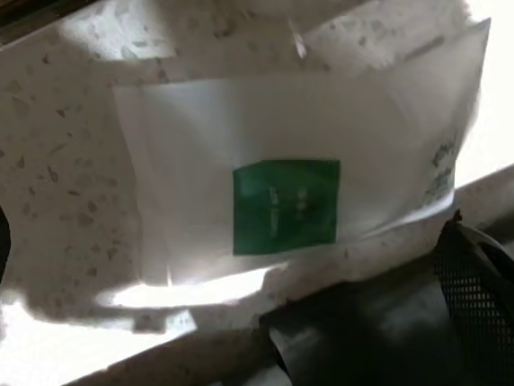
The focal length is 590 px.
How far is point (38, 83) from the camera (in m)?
0.15
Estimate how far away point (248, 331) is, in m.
0.19
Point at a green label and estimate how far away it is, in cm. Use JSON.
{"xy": [287, 192], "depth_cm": 14.6}
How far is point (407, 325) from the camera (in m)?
0.15
